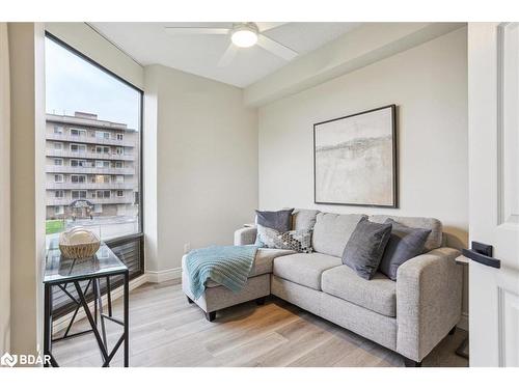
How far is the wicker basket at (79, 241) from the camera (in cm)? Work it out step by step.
Opposite edges: (58, 243), (100, 243)
Real size ≈ 25.7 cm
Size in pixels = 100 − 58 = 42 px
Focal length ≈ 250 px
Distance = focal length × real size / size in pixels = 250 × 25.7 / 42 = 153.0 cm
